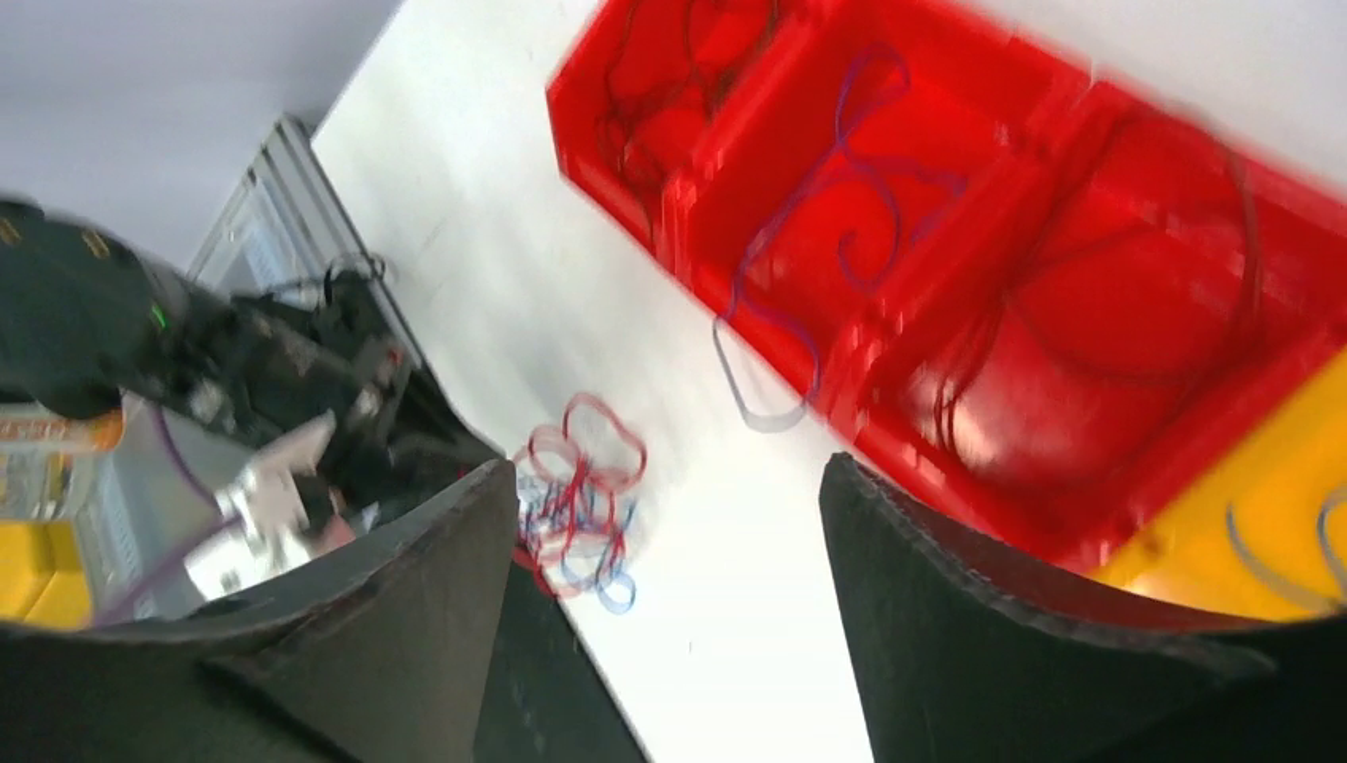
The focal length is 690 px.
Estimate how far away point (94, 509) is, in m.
0.817
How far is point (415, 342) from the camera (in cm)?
56.1
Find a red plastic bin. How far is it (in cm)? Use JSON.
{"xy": [1138, 337], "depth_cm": 30.3}
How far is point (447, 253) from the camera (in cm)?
54.0
